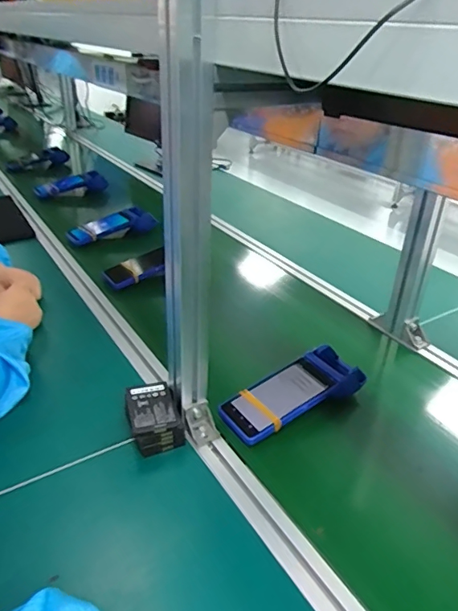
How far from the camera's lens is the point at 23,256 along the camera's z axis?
1.108 m

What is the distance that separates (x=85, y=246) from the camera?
3.937 feet

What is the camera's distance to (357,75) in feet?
1.022

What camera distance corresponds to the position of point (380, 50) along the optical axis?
11.88 inches

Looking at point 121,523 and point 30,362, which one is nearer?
point 121,523

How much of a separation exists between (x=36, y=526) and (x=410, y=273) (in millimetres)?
681

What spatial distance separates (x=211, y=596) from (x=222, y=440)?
20.0 centimetres

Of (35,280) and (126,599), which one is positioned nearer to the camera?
(126,599)

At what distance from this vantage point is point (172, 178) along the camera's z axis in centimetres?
52.0

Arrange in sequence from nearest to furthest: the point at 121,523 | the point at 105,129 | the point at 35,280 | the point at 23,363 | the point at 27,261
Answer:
1. the point at 121,523
2. the point at 23,363
3. the point at 35,280
4. the point at 27,261
5. the point at 105,129

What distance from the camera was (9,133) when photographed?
2.474m

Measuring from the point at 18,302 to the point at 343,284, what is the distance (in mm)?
972

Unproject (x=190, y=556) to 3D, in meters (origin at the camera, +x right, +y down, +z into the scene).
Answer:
(-0.041, 0.271, 0.522)

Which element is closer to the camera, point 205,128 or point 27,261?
point 205,128

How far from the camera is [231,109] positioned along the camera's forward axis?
1.623ft

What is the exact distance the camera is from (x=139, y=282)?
1.019 m

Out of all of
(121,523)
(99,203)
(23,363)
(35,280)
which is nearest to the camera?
(121,523)

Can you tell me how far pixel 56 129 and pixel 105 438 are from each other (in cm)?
233.9

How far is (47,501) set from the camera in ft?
1.897

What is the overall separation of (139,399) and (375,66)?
0.488 metres

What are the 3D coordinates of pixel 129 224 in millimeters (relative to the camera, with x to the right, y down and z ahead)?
(-258, -210, 1262)

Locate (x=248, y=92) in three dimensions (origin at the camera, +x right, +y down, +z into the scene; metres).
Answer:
(0.020, -0.218, 0.494)

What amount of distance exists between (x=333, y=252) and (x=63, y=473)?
3.524 ft
